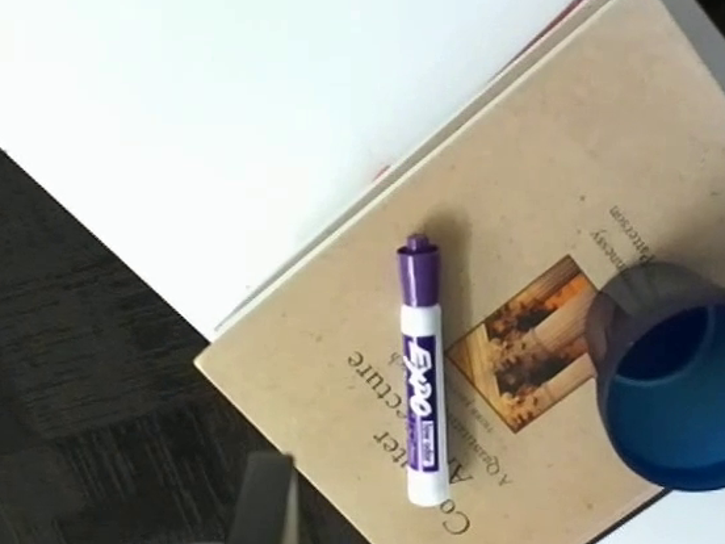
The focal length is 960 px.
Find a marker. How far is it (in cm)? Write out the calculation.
Location: (423, 388)
Endpoints: (418, 234), (429, 507)
Apparent size = sqrt((429 - 418)**2 + (507 - 234)**2) = 273 px
Physical size ~ 12.3 cm
Distance = focal length * physical size / apparent size = 960 * 12.3 / 273 = 43.3 cm
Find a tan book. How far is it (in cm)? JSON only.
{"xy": [541, 189], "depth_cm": 39.9}
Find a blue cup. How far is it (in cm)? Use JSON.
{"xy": [705, 408], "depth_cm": 39.9}
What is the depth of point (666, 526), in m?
0.57
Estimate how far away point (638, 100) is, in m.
0.39
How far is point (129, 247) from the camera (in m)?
0.51
